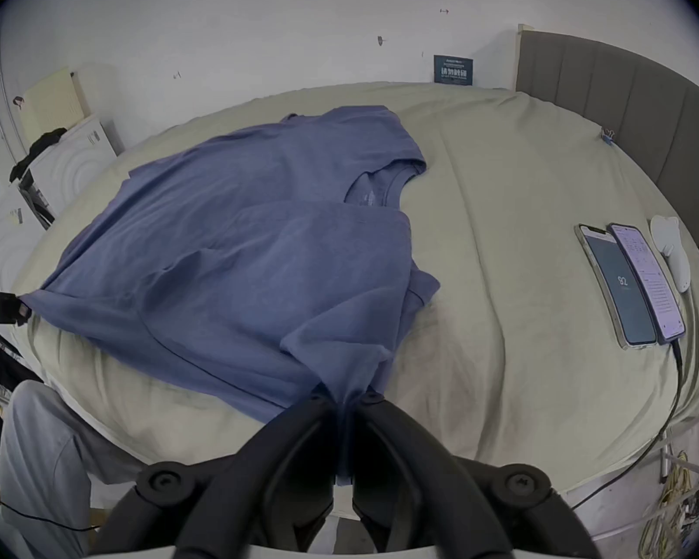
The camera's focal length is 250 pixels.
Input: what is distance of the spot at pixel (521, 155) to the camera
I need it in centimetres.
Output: ~27.9 centimetres
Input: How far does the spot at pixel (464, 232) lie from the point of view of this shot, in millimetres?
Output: ~199 millimetres
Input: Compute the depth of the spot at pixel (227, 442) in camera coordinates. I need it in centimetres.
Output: ~12.0 centimetres
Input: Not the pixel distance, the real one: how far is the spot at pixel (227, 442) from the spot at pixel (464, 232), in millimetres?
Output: ~239 millimetres
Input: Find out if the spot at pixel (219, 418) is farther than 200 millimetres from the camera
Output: nope
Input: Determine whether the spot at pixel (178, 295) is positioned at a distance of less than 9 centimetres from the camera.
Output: nope
